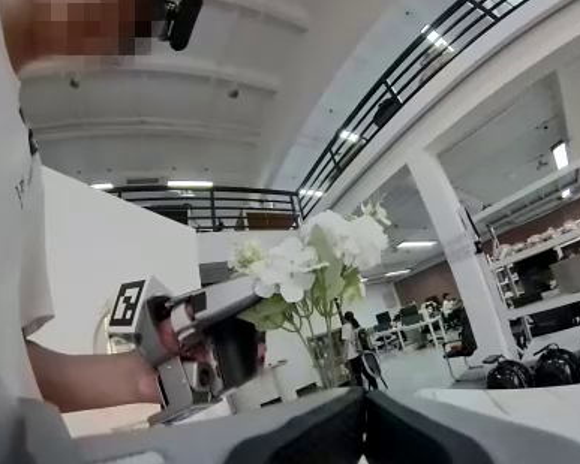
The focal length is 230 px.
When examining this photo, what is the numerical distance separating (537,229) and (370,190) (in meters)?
5.26

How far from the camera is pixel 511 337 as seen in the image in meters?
1.04

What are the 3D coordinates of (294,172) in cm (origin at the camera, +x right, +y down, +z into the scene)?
(10.6, -189.1, 747.0)

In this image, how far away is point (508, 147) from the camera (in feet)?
6.85

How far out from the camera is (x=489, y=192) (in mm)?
3050

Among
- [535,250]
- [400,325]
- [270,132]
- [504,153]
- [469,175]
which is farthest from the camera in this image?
[270,132]

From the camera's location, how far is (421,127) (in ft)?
6.08

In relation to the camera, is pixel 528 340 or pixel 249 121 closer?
pixel 528 340

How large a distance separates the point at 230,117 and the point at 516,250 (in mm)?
6119

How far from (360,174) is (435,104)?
112.0 centimetres

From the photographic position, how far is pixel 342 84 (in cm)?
498.8

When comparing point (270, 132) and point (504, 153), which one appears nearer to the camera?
point (504, 153)

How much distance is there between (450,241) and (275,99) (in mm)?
5256

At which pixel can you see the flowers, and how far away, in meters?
(313,253), 0.191 meters

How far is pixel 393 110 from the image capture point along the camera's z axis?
8.482 ft

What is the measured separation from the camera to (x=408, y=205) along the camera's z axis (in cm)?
340.1

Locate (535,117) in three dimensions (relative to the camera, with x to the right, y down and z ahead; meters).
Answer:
(2.636, -1.562, 1.585)

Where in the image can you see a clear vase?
(328, 364)

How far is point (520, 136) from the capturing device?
1893 millimetres
